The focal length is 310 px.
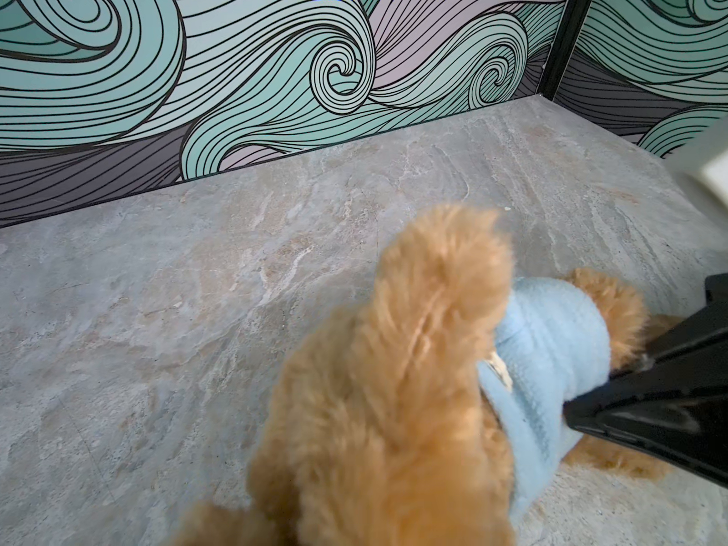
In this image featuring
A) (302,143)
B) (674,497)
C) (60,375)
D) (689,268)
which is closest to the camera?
(674,497)

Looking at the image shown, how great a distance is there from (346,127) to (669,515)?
0.593 m

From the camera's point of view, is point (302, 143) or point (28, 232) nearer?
point (28, 232)

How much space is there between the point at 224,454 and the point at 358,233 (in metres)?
0.250

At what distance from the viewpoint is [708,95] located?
468mm

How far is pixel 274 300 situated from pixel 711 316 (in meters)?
0.314

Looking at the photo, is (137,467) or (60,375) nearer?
(137,467)

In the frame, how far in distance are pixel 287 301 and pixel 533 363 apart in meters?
0.250

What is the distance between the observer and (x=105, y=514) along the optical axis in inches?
8.42

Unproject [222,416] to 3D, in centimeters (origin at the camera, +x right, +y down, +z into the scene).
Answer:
(-11.3, 10.8, 25.1)

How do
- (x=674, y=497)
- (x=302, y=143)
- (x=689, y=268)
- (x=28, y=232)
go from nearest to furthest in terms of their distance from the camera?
(x=674, y=497), (x=689, y=268), (x=28, y=232), (x=302, y=143)

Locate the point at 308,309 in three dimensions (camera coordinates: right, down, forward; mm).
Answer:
(-55, 35, 314)

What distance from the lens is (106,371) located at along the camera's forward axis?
0.280 m

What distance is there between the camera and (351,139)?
1.881 ft

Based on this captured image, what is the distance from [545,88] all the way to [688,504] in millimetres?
752

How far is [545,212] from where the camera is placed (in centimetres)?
40.1

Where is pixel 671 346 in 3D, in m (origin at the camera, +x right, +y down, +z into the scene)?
(0.138, 0.031, 0.128)

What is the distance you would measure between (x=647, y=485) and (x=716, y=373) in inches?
6.65

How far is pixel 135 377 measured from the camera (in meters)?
0.276

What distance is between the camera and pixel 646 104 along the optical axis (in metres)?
0.543

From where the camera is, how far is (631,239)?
36.5cm

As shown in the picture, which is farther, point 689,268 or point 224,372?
point 689,268

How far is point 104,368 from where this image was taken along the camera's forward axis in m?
0.283
